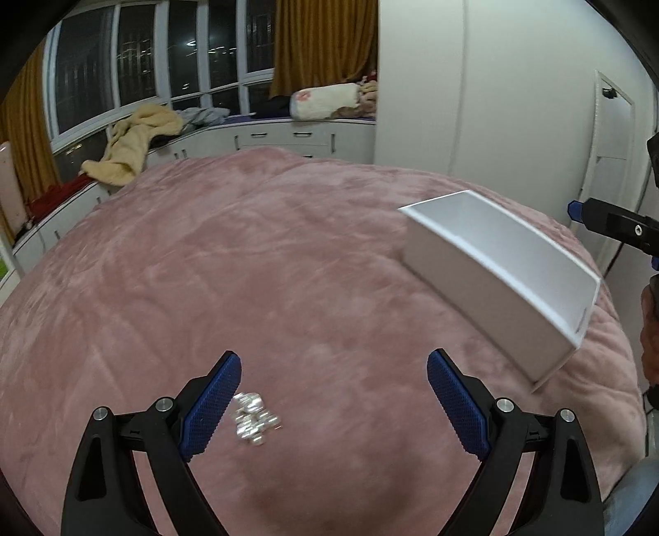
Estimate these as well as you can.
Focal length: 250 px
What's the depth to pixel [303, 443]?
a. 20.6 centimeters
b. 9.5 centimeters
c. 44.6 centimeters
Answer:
a
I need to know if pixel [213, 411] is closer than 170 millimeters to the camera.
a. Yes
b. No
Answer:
a
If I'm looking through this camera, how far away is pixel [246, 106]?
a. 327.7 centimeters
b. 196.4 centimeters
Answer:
b
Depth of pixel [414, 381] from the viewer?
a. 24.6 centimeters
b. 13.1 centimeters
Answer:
a
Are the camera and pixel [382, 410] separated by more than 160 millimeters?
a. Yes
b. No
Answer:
a
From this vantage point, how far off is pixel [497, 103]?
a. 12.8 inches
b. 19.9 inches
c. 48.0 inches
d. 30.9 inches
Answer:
d
